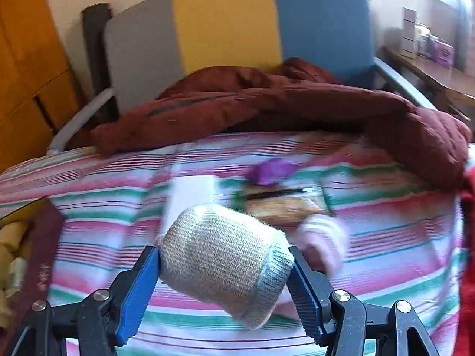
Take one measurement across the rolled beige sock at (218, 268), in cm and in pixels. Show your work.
Physical size ≈ 5.2 cm
Opposite edges: (202, 302), (247, 214)
Size in pixels = √((247 - 202)² + (302 - 214)²) = 99 px
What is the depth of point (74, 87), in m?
1.14
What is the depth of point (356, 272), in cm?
19.3
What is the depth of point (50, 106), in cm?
97.0
